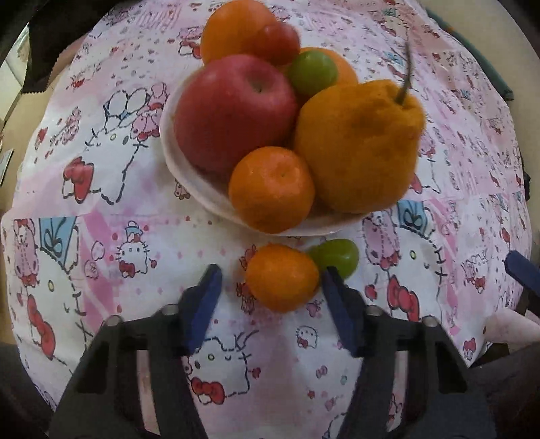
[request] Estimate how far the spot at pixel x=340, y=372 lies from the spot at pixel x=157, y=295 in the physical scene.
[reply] ~5.6 inches
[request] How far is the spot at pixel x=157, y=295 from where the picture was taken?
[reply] ~4.5 inches
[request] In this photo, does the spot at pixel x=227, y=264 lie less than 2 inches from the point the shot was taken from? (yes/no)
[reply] No
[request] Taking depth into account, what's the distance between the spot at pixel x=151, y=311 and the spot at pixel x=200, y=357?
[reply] ~1.7 inches
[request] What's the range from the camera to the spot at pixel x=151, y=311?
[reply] ~4.3 inches
